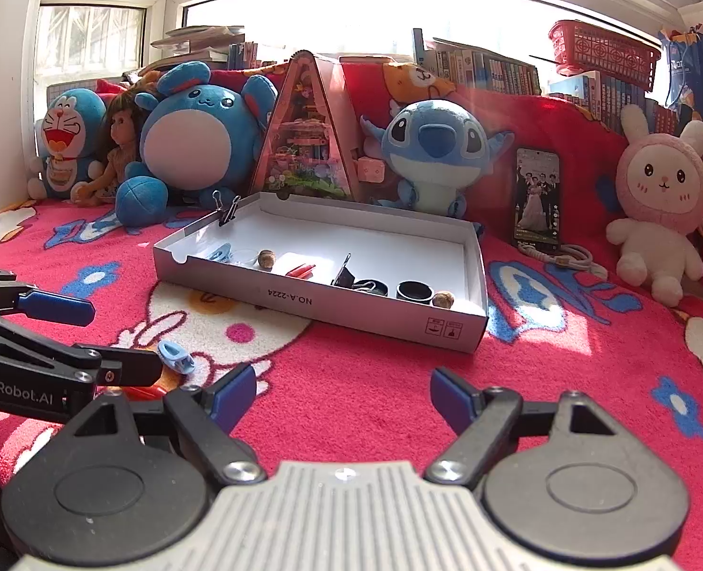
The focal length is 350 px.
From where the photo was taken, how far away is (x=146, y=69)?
21.27 inches

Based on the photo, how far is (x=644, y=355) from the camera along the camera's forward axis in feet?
0.84

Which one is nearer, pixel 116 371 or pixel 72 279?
pixel 116 371

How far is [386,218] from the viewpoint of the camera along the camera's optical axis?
460 mm

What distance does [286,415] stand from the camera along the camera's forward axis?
0.20 m

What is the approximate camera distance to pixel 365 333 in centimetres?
27.5

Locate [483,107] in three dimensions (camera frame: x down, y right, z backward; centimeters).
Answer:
(-28.4, 21.1, -48.7)

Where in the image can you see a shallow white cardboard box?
(364,309)

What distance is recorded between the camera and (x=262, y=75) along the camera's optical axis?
1.707 ft

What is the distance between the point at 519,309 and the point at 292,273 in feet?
0.73

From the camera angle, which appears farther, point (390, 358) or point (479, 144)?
point (479, 144)

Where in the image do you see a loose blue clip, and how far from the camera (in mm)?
(175, 355), 212 mm

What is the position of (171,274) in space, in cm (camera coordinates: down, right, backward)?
(-1.0, -17.0, -30.5)

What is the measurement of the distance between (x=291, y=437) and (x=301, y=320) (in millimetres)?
113

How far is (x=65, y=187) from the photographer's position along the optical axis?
54.2cm

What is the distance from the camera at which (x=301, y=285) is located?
0.27 metres

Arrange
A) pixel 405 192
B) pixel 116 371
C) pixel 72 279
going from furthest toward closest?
pixel 405 192 > pixel 72 279 > pixel 116 371

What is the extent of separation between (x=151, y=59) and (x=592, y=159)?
1104mm

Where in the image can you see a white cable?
[564, 257]

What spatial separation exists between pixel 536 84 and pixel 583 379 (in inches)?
20.28
